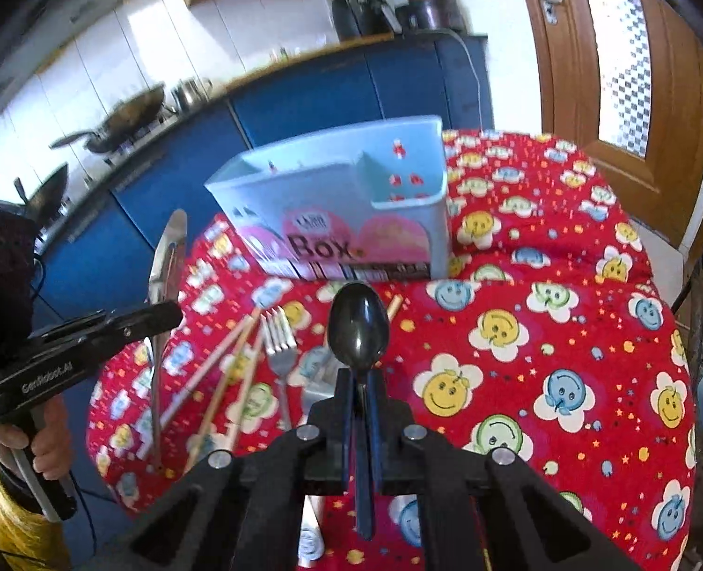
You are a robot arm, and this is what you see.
(1) Give me the depth of pixel [147, 258]. Measure in centimeters. Number only.
Solution: 65.2
(2) Estimate how far from the lens pixel [163, 160] is. Measure in centimeters. Number only.
Solution: 56.8
(3) Give me the depth of pixel [298, 279]. Measure in centimeters. Number only.
Solution: 26.2
(4) Judge whether pixel [238, 140] lies more than 50 cm away from the camera. Write 1 for yes and 0 for no.
Solution: 1
(5) Need depth of pixel [461, 410] from the camera. Measure in centimeters. Number only.
Solution: 14.0
(6) Looking at this photo, what's the depth of pixel [332, 516]? Measure in centimeters. Number only.
Solution: 11.8
(7) Looking at this photo, what's the depth of pixel [487, 244]? Measure in centimeters. Number only.
Solution: 23.3
(8) What distance is there between pixel [298, 279] and pixel [238, 140]? Measure in centimeters. Number only.
Solution: 62.0
